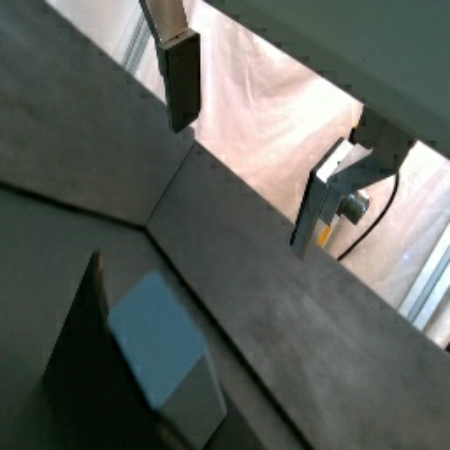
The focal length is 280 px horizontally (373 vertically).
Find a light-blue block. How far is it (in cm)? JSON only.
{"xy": [166, 354], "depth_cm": 13.2}
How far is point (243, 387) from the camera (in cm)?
31.4
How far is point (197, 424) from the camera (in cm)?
16.7
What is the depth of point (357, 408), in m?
0.31
